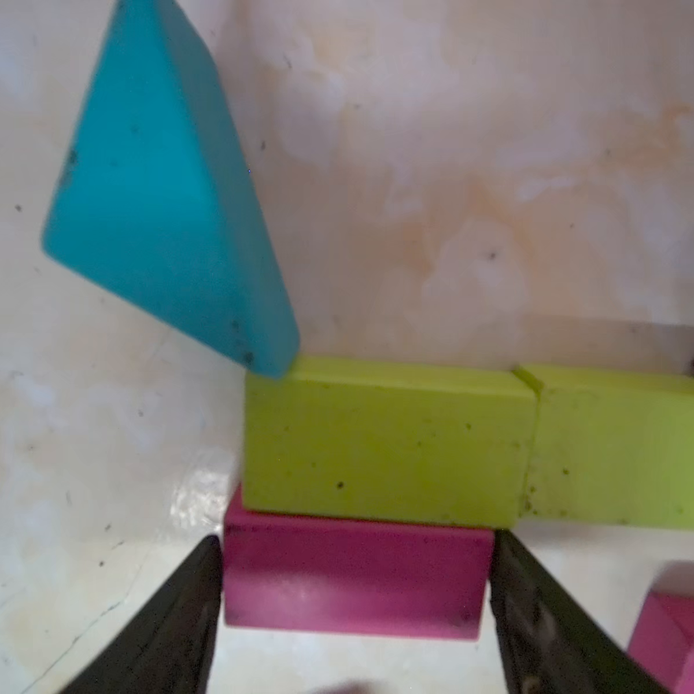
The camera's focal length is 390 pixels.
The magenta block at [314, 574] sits 1.2cm from the gripper's fingertips.
